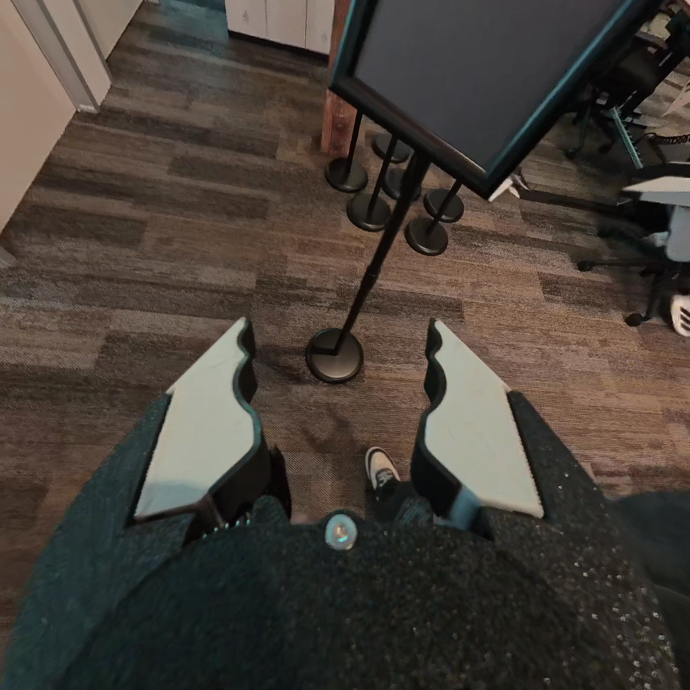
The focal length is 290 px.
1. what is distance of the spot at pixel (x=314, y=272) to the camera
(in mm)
1365 millimetres
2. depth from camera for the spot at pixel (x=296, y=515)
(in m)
0.98 metres
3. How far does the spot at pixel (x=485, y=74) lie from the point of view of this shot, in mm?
302 millimetres
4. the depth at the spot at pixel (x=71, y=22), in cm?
131 centimetres
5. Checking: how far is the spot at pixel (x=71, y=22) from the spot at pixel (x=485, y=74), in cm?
207 centimetres
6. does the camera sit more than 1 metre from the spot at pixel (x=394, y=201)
Yes
